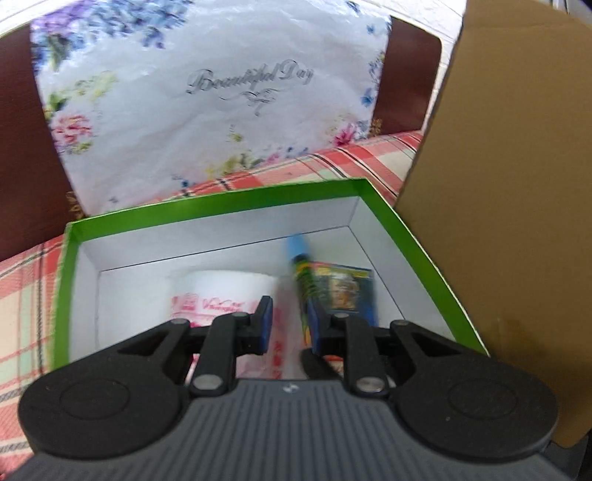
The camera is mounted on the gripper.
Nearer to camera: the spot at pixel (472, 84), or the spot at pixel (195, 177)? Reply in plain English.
The spot at pixel (472, 84) is the nearer one.
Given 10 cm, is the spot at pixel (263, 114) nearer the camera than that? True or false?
False.
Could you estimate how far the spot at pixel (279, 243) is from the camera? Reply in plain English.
Maybe 26.9 cm.
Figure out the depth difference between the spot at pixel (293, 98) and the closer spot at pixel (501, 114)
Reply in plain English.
Estimated 22.3 cm.
